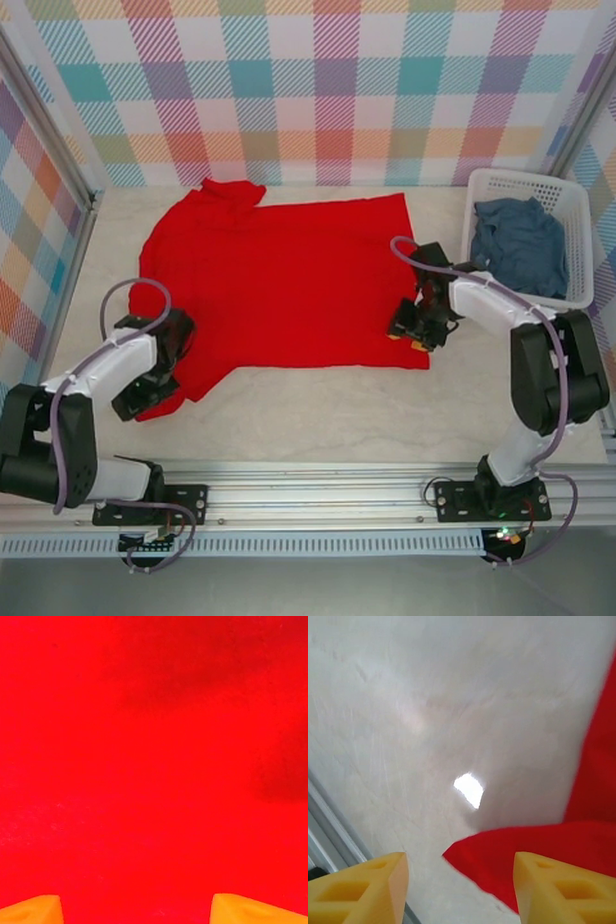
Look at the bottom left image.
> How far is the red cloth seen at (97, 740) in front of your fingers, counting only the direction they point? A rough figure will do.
around 4 centimetres
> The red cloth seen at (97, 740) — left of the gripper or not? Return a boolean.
true
